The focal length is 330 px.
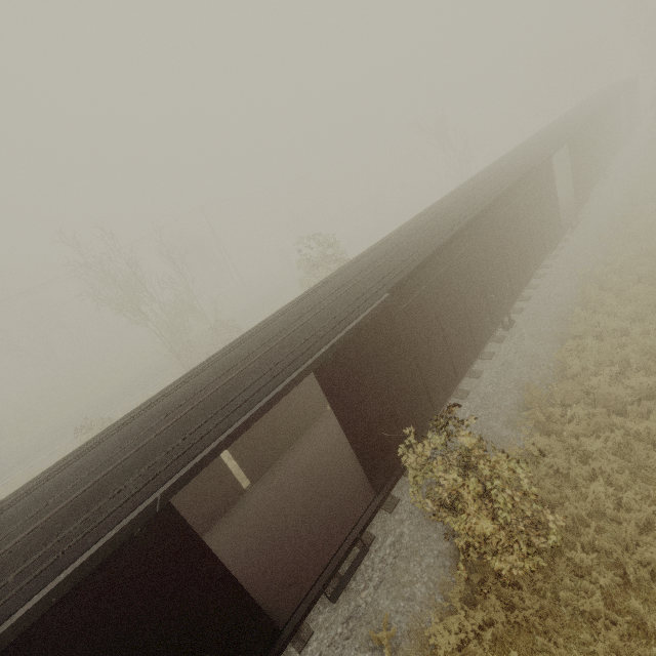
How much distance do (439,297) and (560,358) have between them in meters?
5.31

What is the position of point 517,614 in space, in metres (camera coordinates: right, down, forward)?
(3.21, 4.86, 5.57)

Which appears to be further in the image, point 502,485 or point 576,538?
point 576,538

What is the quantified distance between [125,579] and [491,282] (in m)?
10.9

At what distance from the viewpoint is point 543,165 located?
523 inches

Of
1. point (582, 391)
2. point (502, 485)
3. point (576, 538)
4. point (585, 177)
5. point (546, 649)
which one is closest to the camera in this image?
point (502, 485)

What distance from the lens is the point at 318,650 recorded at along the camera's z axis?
607cm

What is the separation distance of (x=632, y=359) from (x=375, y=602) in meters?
9.28

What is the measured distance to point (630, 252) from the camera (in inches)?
564

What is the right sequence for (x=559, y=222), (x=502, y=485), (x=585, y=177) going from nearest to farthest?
1. (x=502, y=485)
2. (x=559, y=222)
3. (x=585, y=177)

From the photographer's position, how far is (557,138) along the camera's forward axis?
15.5 m

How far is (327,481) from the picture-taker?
25.6 feet

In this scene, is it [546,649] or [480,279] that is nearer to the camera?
[546,649]

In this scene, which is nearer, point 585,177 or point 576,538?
point 576,538

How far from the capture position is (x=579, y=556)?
5.88 m

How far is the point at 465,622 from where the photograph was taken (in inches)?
220

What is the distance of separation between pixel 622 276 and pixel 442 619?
1383 centimetres

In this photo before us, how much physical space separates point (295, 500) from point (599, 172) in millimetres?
24918

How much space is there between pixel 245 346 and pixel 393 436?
3.72 m

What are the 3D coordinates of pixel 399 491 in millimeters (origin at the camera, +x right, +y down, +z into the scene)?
(1787, 4100, 8227)

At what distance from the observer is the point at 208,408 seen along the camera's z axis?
520 centimetres
